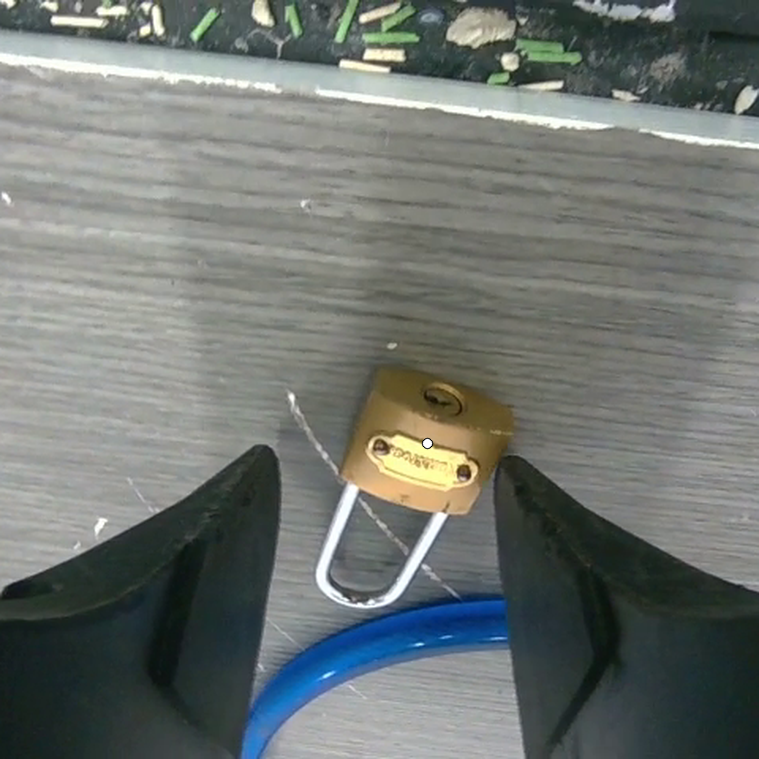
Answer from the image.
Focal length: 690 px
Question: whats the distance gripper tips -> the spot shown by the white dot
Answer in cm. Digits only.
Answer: 1.9

